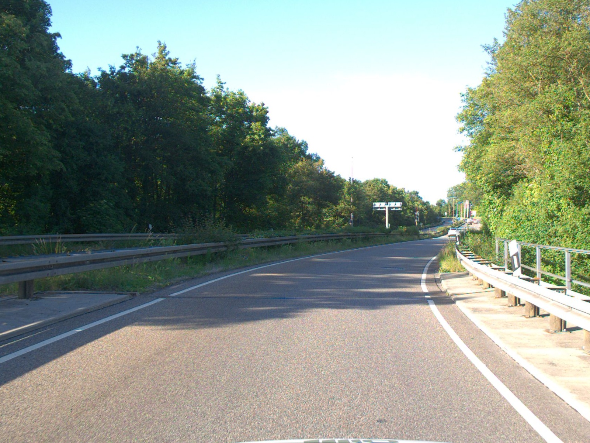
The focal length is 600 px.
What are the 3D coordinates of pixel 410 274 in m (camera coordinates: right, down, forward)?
(3.65, 1.60, 18.69)

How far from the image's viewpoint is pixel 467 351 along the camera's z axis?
288 inches

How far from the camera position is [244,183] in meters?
49.8

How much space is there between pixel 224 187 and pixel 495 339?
140ft

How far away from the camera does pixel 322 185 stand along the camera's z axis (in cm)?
7004

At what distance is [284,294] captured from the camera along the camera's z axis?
1261cm

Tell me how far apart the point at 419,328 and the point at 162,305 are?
4279mm

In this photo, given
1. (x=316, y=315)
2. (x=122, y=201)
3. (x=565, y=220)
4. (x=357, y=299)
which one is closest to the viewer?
(x=316, y=315)

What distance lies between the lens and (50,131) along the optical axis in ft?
97.6

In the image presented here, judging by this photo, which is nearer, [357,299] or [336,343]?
[336,343]

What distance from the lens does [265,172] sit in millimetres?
50233

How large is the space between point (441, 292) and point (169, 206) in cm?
2890

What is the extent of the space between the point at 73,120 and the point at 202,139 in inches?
435

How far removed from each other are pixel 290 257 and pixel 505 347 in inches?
687

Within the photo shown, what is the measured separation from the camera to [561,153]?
668 inches

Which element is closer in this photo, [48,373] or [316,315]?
[48,373]

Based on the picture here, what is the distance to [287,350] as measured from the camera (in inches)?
278

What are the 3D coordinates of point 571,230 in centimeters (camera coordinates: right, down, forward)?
(796, 26, 1687)

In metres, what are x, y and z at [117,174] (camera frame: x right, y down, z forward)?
(-9.53, -2.41, 32.38)

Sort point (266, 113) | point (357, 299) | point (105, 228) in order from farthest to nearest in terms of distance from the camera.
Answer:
point (266, 113)
point (105, 228)
point (357, 299)

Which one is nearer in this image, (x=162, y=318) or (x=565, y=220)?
(x=162, y=318)

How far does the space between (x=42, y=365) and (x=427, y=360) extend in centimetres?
413

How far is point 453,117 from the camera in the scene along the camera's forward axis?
109 ft
